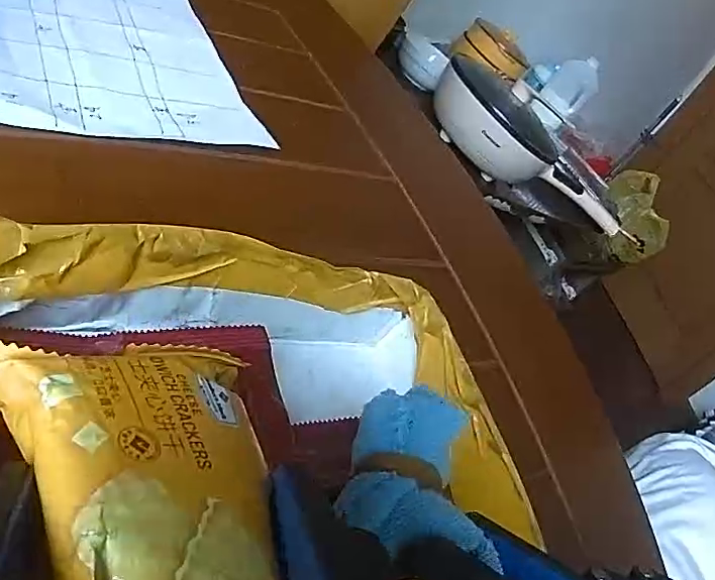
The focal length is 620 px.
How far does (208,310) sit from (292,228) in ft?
0.335

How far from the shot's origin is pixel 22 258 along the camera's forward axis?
5.30 inches

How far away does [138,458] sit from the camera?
3.90 inches

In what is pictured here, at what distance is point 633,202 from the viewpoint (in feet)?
5.762

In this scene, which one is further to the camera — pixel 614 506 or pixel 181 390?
pixel 614 506

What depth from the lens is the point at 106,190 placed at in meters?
0.228

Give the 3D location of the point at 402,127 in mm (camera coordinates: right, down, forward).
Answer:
(37, -117, 448)

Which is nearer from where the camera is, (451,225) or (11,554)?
(11,554)

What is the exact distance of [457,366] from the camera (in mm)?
227

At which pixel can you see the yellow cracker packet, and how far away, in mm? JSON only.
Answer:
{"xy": [157, 513], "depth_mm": 94}

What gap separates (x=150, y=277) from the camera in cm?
16.9

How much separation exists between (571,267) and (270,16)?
60.10 inches

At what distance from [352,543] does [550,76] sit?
5.751 feet

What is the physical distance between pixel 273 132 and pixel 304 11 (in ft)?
0.759

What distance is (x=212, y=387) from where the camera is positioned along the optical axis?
0.124 metres

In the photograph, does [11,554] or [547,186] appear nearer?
[11,554]

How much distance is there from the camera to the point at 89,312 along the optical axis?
0.526 feet

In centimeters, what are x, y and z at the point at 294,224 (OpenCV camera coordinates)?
(-2.9, -3.0, 28.7)
